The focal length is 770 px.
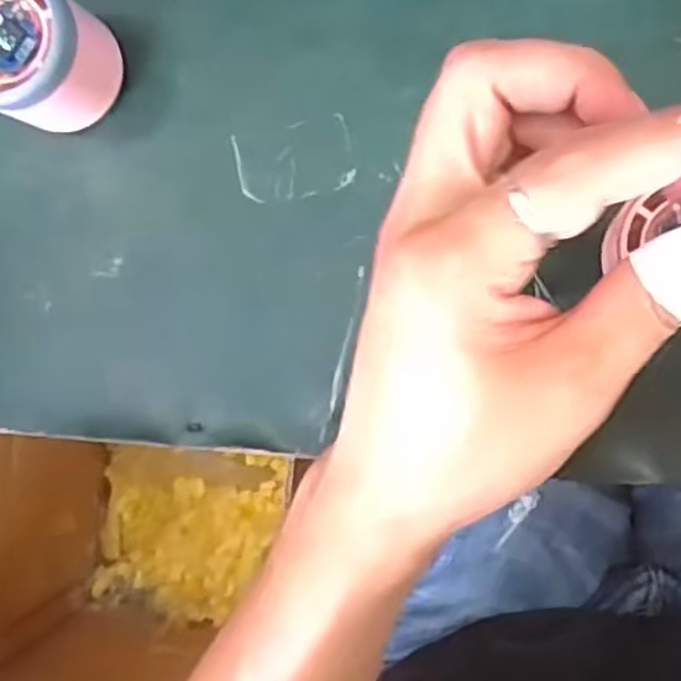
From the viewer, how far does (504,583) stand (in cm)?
45.0

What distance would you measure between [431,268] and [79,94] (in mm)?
240

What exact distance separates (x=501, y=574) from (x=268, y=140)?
28.1 centimetres

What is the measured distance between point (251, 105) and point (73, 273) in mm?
115

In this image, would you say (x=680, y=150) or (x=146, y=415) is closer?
(x=680, y=150)

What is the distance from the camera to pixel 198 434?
361mm

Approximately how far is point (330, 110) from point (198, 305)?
10.9 centimetres

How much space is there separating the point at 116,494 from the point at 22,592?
18.2 centimetres

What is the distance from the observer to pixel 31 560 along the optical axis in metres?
0.802

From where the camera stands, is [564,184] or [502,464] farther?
[502,464]

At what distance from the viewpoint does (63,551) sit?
87.7 centimetres

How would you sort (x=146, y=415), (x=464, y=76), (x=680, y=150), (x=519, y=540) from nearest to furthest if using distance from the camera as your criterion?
(x=680, y=150)
(x=464, y=76)
(x=146, y=415)
(x=519, y=540)

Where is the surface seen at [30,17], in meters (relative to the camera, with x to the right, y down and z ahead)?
(-0.126, -0.133, 0.323)

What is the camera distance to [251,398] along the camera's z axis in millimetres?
356

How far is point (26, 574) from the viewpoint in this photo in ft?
2.617

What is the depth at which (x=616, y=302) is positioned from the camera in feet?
0.610

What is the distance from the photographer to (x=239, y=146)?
0.355 m

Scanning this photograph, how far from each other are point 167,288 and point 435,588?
0.835 feet

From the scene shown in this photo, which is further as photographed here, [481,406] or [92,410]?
[92,410]

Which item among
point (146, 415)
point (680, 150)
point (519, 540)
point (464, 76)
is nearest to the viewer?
point (680, 150)

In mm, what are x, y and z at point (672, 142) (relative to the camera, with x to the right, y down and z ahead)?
(76, -45, 166)

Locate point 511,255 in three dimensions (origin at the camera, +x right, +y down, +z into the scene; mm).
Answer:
(40, -20, 177)

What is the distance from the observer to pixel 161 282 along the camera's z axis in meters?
0.365
